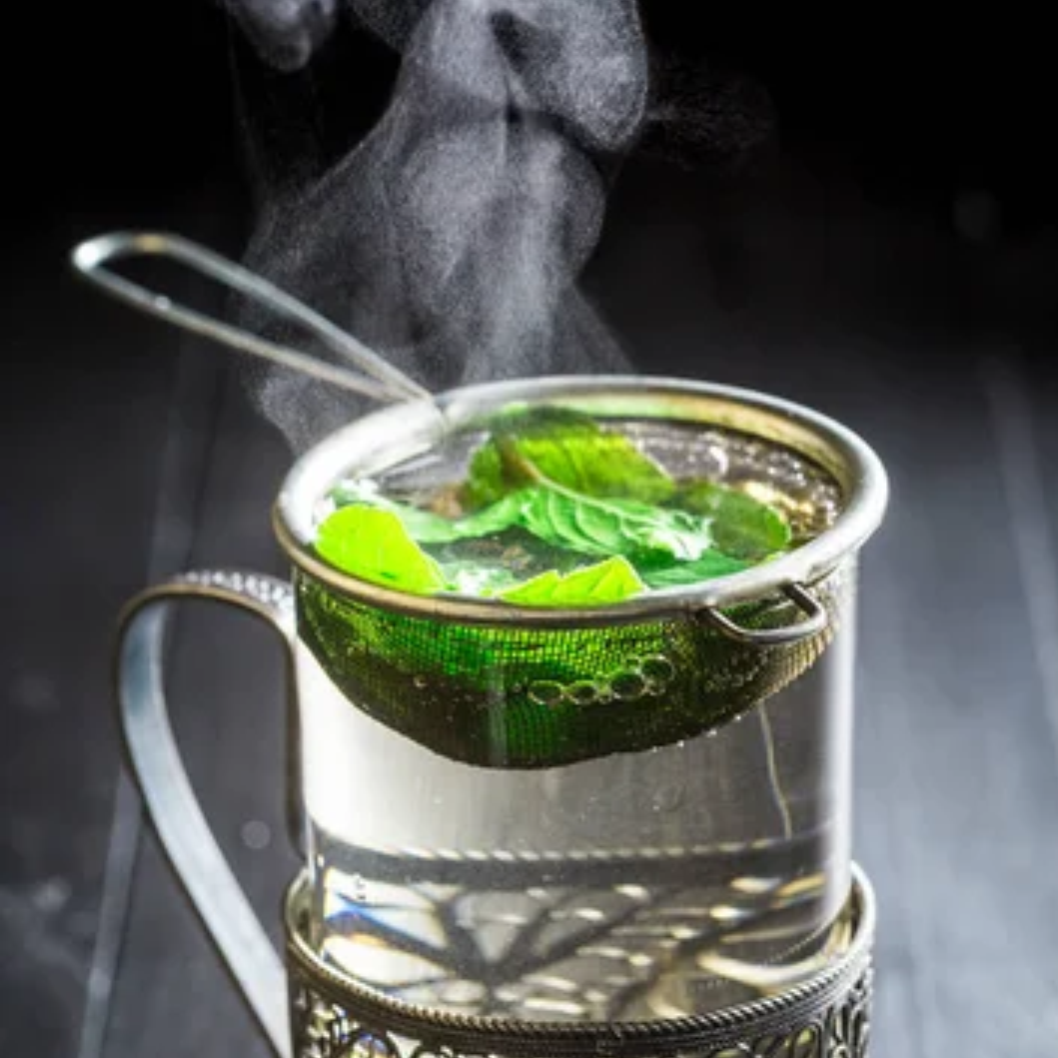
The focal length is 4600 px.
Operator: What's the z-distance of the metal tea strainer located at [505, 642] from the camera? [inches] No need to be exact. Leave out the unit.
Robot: 22
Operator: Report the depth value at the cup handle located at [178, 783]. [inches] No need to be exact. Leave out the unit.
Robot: 24
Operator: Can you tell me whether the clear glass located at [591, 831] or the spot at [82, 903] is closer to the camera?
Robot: clear glass located at [591, 831]
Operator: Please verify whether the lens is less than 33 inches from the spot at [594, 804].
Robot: yes
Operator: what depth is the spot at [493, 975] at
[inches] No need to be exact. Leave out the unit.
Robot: 23
